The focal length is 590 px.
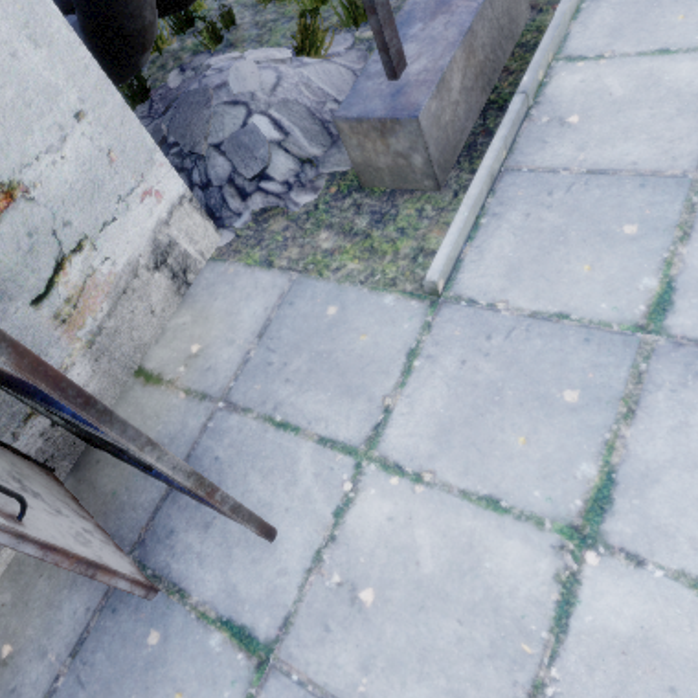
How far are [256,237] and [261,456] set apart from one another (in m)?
1.71

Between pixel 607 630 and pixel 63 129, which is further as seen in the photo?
pixel 63 129

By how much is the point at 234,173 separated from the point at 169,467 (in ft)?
9.25

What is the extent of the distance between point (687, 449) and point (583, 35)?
2.95m

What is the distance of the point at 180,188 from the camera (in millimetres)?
3842

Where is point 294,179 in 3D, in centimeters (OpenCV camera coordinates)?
(-42, -125, 427)

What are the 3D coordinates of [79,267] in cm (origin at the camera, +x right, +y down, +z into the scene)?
(-162, -49, 331)

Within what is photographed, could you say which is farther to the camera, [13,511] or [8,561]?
[8,561]

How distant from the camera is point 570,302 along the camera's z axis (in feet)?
10.2

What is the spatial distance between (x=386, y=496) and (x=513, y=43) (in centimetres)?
333

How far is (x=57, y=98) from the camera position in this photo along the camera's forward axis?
9.72ft

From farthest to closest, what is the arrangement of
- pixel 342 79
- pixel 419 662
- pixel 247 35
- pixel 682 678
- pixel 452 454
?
1. pixel 247 35
2. pixel 342 79
3. pixel 452 454
4. pixel 419 662
5. pixel 682 678

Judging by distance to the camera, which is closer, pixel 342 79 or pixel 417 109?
pixel 417 109

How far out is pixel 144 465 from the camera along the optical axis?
3012 millimetres

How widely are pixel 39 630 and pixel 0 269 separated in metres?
1.97

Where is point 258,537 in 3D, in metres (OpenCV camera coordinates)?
(-0.47, 0.94, 2.93)

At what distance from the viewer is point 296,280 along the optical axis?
3801 mm

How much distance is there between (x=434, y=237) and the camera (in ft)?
11.8

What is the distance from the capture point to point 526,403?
2885mm

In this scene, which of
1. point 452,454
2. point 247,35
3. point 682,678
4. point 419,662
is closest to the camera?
point 682,678

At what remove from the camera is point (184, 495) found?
10.5 ft

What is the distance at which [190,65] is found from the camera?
6.02m

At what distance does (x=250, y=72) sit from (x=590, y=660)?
13.9ft
